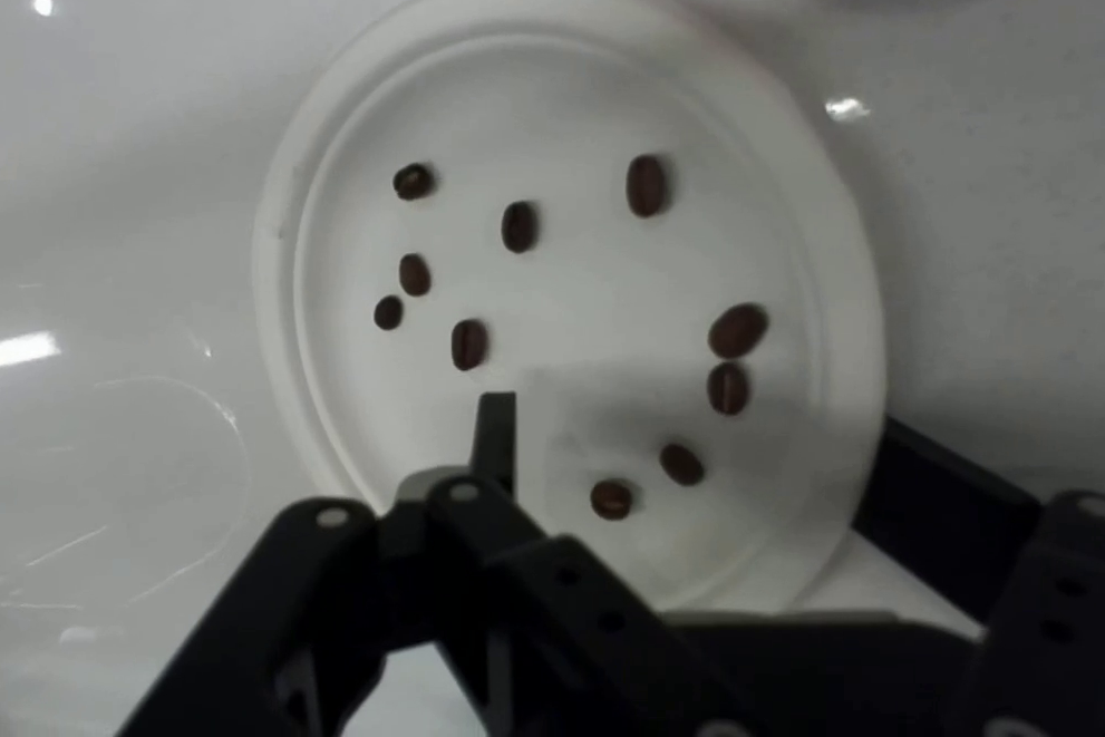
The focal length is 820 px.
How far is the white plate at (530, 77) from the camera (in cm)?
18.1
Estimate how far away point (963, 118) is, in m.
0.14
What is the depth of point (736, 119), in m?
0.15
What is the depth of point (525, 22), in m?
0.16
